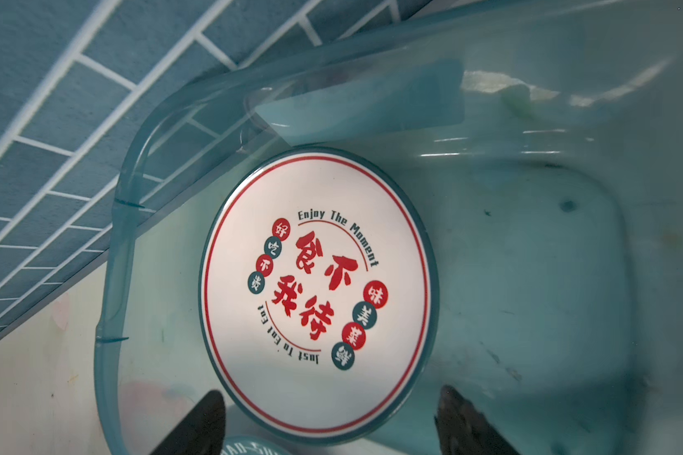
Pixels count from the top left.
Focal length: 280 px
> What is the two-direction offset between the gripper axis and the plastic bin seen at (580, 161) in metres? No need to be exact.
Right: 0.15 metres; up: 0.05 metres
> The plastic bin: still ahead of the fingertips after they advance 0.05 metres in the direction they face?
Yes
